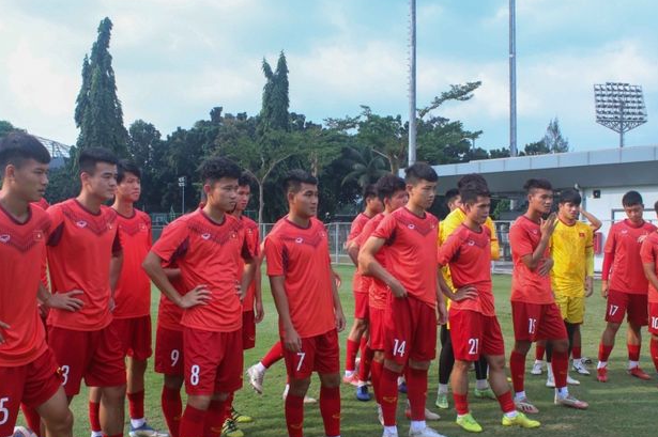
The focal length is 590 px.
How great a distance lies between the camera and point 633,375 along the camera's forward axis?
720 cm

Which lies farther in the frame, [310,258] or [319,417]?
[319,417]

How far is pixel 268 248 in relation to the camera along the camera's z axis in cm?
454

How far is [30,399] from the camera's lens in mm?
3405

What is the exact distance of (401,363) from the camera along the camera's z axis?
195 inches

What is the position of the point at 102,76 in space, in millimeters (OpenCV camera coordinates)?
(-15048, -9437, 39177)

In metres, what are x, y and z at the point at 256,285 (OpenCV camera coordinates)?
(-0.67, 0.62, 5.41)

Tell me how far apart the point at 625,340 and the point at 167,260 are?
7.94 m

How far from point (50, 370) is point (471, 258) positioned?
354 centimetres

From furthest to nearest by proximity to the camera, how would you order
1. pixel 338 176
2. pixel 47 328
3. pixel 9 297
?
pixel 338 176
pixel 47 328
pixel 9 297

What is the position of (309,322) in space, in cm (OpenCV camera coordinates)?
(-15, 80, 455)

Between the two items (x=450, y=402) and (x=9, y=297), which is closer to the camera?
(x=9, y=297)

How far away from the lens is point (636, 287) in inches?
290

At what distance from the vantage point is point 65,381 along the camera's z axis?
4.01 meters

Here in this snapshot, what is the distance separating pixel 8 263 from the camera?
11.0ft

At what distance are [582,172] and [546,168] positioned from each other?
1.36m

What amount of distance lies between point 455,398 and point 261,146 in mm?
34170

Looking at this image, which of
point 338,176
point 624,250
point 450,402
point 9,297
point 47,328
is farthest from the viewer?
point 338,176

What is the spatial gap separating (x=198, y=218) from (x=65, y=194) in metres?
42.4

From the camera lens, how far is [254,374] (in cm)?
589

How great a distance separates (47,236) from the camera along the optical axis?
390cm

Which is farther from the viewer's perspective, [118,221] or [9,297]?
[118,221]

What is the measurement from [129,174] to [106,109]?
3696 centimetres
